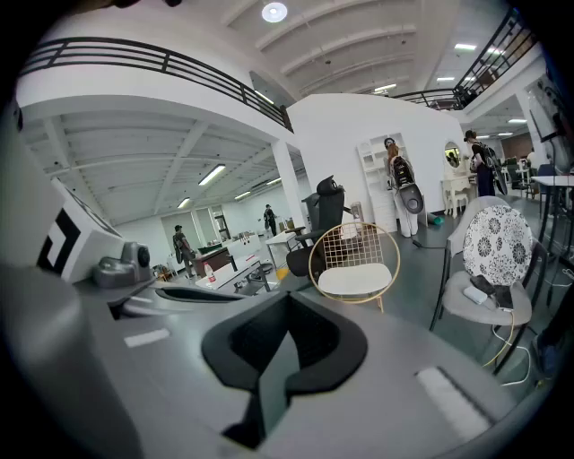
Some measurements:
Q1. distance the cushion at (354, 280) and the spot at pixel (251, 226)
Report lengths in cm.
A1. Somewhere around 501.9 centimetres.

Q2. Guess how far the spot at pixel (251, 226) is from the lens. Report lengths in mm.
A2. That's 5318 millimetres.

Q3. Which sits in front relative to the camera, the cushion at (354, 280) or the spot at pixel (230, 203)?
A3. The cushion at (354, 280) sits closer.

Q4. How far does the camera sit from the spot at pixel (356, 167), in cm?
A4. About 263.1 centimetres from the camera.

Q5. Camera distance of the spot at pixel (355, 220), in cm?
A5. 235.4 centimetres or so.

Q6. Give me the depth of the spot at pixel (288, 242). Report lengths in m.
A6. Somewhere near 2.135 metres.

